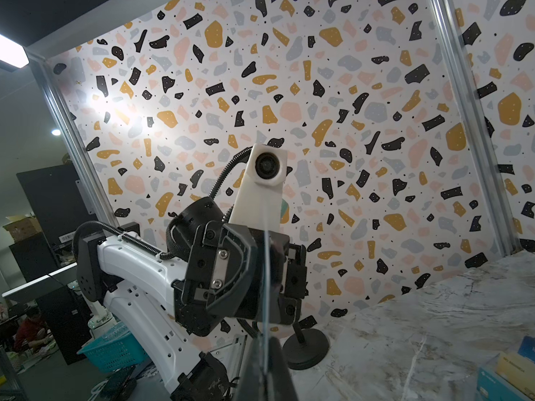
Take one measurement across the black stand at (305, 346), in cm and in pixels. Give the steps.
True size ≈ 10.2 cm
Endpoints: (299, 369), (311, 328)
Apparent size = √((311 − 299)² + (369 − 328)²) = 43 px
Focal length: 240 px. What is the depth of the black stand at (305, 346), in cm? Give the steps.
Depth = focal length × true size ÷ apparent size = 240 × 10.2 ÷ 43 = 56.9 cm
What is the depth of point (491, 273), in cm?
56.9
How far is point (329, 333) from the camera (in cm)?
60.1
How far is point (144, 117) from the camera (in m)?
0.703
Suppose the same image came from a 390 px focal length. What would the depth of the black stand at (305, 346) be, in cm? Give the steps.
Depth = focal length × true size ÷ apparent size = 390 × 10.2 ÷ 43 = 92.5 cm
